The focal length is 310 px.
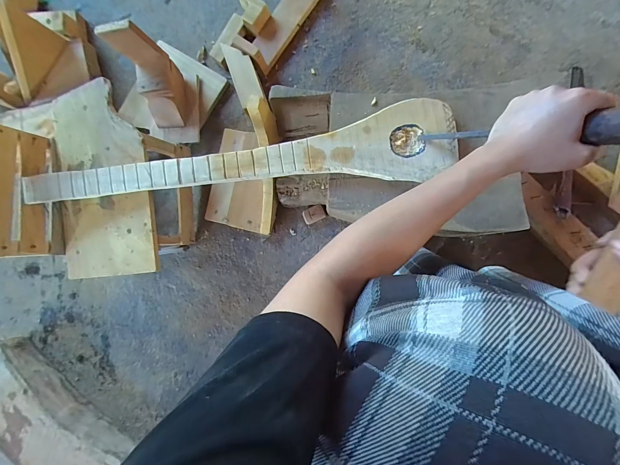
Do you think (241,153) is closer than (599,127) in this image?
No

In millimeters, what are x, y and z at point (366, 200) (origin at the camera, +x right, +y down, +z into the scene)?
(86, -48, 461)

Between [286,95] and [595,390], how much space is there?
0.488 meters

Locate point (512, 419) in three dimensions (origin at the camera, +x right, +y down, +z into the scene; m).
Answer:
(0.087, 0.080, 0.131)

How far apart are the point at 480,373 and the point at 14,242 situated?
646 mm

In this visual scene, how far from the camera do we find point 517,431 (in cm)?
12.9

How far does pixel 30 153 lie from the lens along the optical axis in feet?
1.707

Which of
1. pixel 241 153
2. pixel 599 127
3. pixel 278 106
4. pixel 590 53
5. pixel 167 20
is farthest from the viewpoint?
pixel 167 20

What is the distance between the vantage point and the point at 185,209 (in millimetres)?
654

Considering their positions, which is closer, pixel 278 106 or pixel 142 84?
pixel 278 106

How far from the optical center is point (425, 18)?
632mm

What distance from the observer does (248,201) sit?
64.1 centimetres

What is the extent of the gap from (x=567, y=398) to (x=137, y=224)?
0.552 metres

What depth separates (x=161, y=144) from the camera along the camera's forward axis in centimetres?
59.1

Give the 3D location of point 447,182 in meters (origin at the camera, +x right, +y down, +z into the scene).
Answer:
(0.136, -0.049, 0.302)

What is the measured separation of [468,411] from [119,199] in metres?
0.557

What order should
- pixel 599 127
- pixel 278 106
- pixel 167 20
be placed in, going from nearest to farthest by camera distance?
pixel 599 127
pixel 278 106
pixel 167 20

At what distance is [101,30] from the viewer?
0.520 metres

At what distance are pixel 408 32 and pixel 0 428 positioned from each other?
1.227 metres

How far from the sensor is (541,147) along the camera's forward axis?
12.21 inches

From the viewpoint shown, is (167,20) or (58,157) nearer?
(58,157)

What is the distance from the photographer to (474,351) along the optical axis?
154 millimetres

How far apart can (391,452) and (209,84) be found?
0.736 metres
